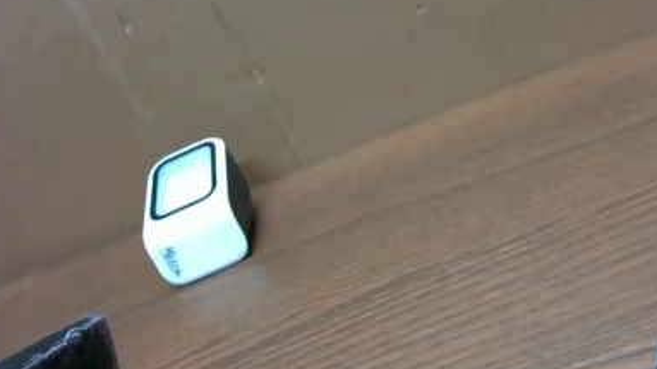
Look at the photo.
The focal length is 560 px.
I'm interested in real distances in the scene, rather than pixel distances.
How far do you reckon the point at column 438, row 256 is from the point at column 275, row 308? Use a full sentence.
The distance from the point at column 438, row 256 to the point at column 275, row 308 is 13.9 centimetres.
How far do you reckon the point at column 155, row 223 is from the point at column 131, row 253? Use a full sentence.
The distance from the point at column 155, row 223 to the point at column 131, row 253 is 16.4 centimetres.
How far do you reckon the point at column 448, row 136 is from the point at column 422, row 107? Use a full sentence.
The distance from the point at column 448, row 136 to the point at column 422, row 107 is 7.3 centimetres.
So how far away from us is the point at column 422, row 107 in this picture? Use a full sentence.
The image puts the point at column 422, row 107 at a depth of 62.7 centimetres.
